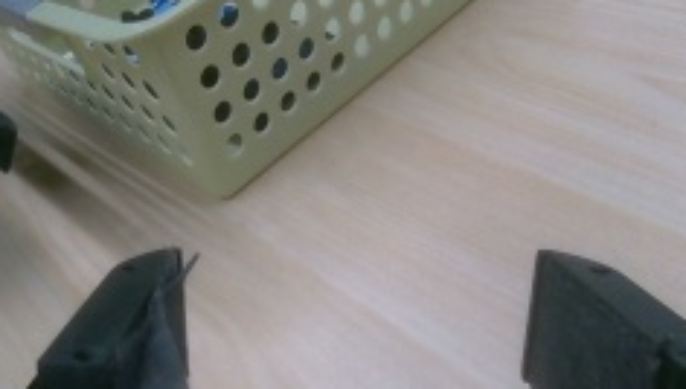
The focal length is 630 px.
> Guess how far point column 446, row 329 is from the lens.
194 millimeters, roughly.
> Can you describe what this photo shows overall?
A pale green plastic basket with round holes in its sides sits on a light wood-grain surface, with some dark and blue things partly visible inside it. Two dark gripper fingers reach in from the bottom corners, and part of another dark object shows at the left edge.
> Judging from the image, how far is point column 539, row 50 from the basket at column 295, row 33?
Just about 113 millimeters.
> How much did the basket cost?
I can't tell the price of the basket from a photo.
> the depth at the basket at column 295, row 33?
Depth: 245 millimeters.
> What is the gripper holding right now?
It isn't holding anything; its fingers are apart with nothing between them but the surface in view.
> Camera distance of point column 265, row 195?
Roughly 254 millimeters from the viewpoint.
